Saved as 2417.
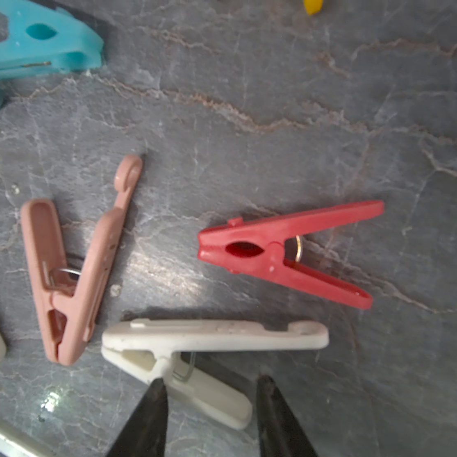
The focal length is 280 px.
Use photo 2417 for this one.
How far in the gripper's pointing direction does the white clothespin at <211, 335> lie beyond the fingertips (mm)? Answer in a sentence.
Moving straight along its axis, the tool tip reaches the level of the white clothespin at <211, 335> after 9 mm.
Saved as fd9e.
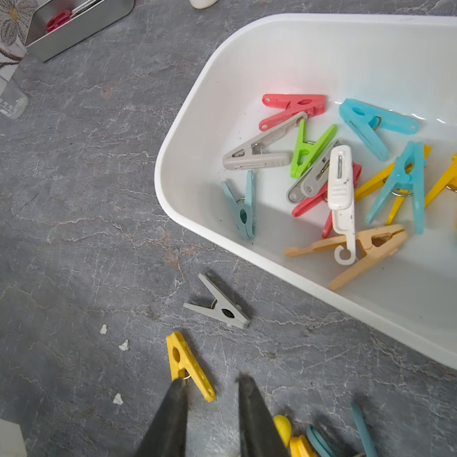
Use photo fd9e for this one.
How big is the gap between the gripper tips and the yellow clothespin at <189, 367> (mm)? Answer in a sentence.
The yellow clothespin at <189, 367> lies roughly 125 mm from the fingertips.
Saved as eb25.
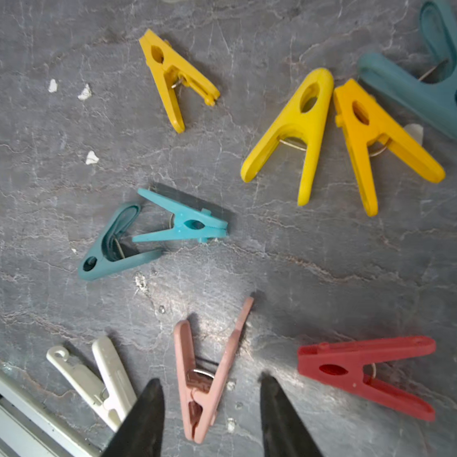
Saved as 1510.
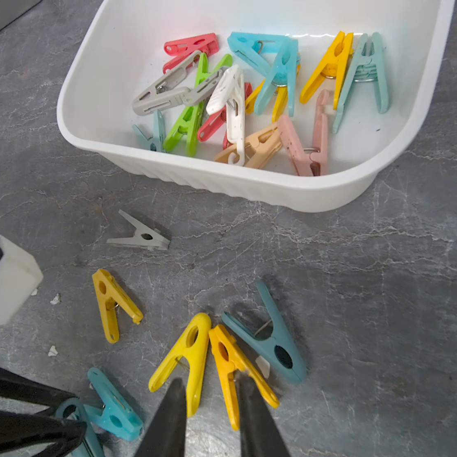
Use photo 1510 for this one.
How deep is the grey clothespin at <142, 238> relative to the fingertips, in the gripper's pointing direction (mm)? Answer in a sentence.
The approach-axis offset between the TCP and the grey clothespin at <142, 238> is 136 mm.
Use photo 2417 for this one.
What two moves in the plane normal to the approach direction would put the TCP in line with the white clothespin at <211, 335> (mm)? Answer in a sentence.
Lining the jaws up with the white clothespin at <211, 335> requires a translation of 1 mm right and 18 mm up.
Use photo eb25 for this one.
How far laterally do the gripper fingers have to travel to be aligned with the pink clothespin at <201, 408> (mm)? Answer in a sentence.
Compared with the fingertips, the pink clothespin at <201, 408> sits off to the side by 3 mm left.
